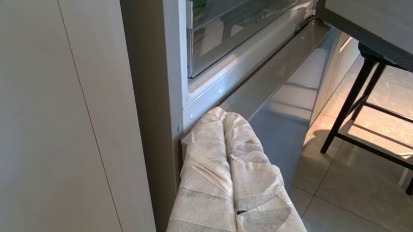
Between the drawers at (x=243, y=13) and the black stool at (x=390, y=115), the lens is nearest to the drawers.
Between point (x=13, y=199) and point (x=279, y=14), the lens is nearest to point (x=13, y=199).
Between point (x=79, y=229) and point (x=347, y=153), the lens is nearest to point (x=79, y=229).
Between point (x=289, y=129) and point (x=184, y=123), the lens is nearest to point (x=184, y=123).
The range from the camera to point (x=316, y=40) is 28.1 inches.
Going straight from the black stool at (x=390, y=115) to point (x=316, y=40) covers 49.0 inches.
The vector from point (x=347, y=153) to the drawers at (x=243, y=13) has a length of 45.1 inches.
